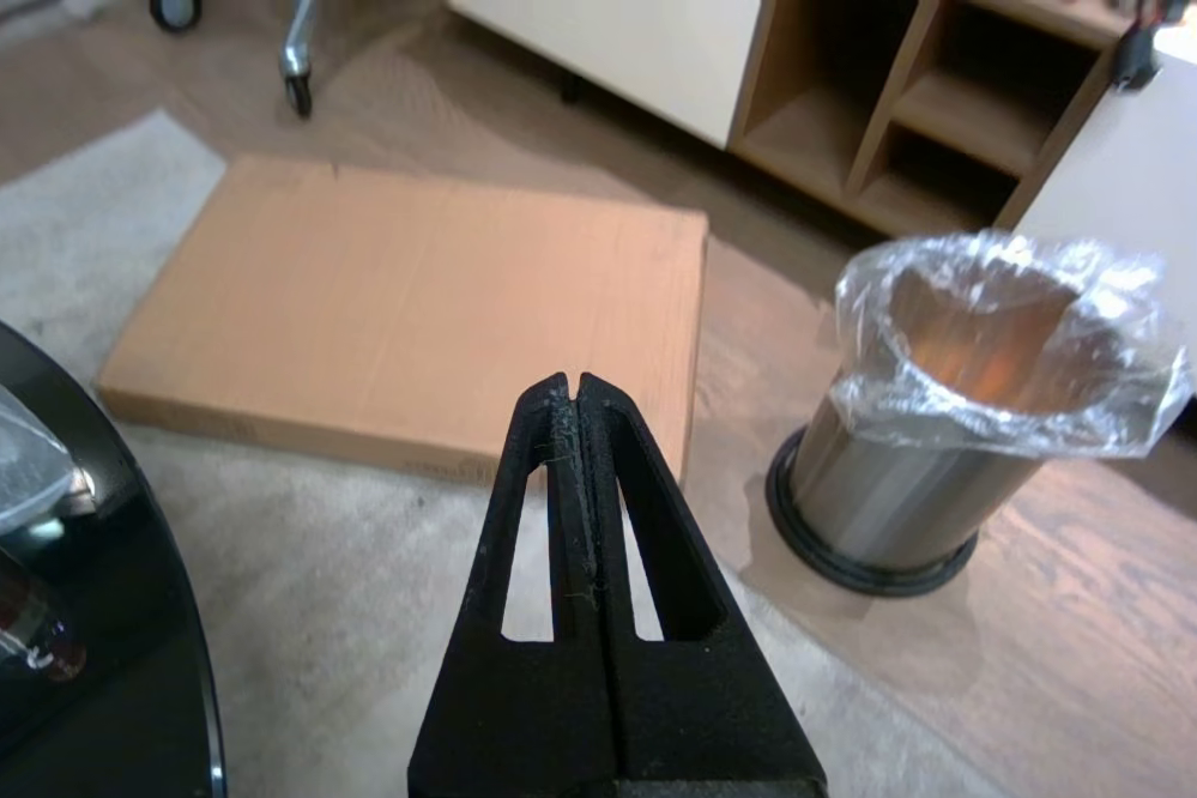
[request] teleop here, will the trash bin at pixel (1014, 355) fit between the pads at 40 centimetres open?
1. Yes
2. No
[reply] 1
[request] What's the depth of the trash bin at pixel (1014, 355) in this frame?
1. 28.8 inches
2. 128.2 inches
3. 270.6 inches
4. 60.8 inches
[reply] 1
